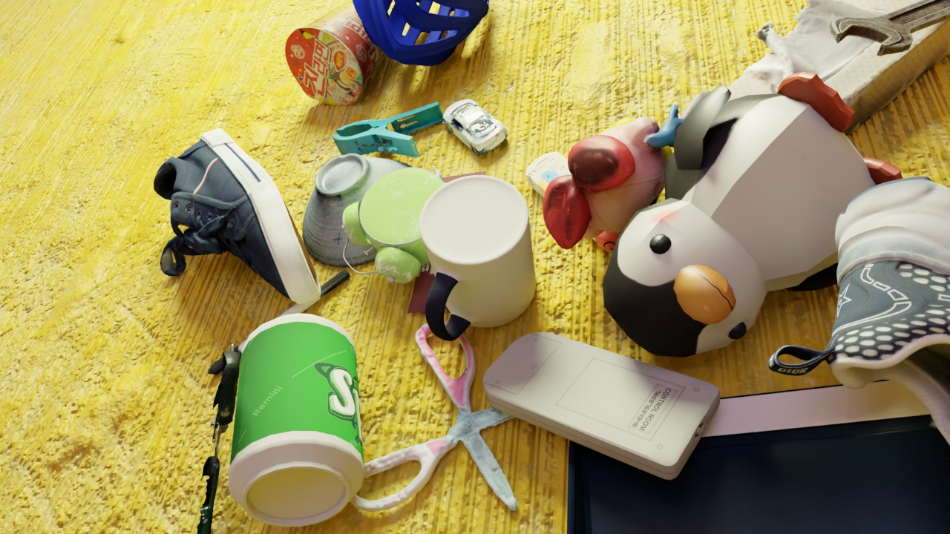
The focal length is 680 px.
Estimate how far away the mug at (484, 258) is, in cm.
51.5
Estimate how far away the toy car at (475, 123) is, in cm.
68.9
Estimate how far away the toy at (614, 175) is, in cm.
52.8
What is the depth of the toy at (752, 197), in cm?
47.0
